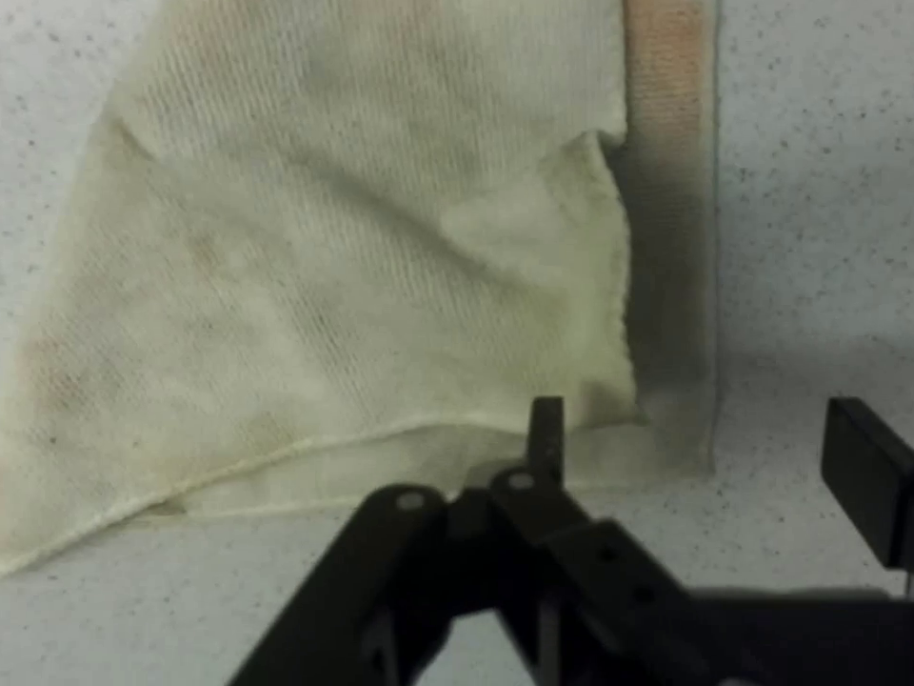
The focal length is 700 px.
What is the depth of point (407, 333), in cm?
21.9
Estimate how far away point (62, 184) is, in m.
0.196
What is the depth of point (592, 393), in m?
0.223
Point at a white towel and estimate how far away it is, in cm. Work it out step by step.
Location: (330, 285)
Endpoints: (30, 299), (630, 279)
Apparent size = sqrt((630 - 30)^2 + (299 - 279)^2) = 600 px
True size: about 17.8 cm
Depth = focal length * true size / apparent size = 700 * 17.8 / 600 = 20.8 cm
